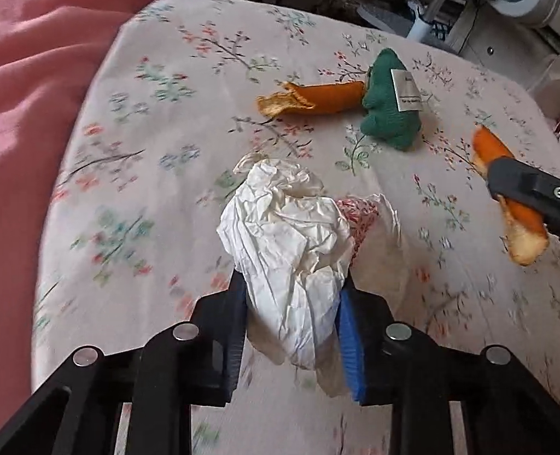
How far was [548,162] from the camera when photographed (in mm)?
288

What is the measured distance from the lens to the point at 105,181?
16.0 centimetres

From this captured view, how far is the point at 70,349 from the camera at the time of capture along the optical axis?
12.1 centimetres

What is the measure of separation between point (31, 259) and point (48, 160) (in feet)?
0.19

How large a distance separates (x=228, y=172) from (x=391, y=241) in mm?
95

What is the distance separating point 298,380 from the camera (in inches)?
5.65

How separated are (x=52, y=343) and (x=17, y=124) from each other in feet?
0.40

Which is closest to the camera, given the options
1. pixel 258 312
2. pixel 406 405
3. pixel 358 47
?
pixel 406 405

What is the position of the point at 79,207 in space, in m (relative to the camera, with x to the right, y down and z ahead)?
(-0.102, -0.007, 0.150)

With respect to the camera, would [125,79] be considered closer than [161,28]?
Yes

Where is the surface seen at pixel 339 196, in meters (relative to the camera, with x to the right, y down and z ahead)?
(0.035, -0.018, 0.197)

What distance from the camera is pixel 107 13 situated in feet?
0.68

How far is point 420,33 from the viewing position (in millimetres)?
717

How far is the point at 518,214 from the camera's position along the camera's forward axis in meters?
0.13

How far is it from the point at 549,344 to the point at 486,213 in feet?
0.39

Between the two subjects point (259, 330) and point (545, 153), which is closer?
point (259, 330)

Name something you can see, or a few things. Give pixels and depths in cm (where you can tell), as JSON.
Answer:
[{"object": "bed", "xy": [158, 57], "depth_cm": 20.8}, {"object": "crumpled paper", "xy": [289, 254]}, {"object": "knitted toy", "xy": [390, 101], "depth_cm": 20.9}]

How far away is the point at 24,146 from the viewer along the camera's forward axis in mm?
145
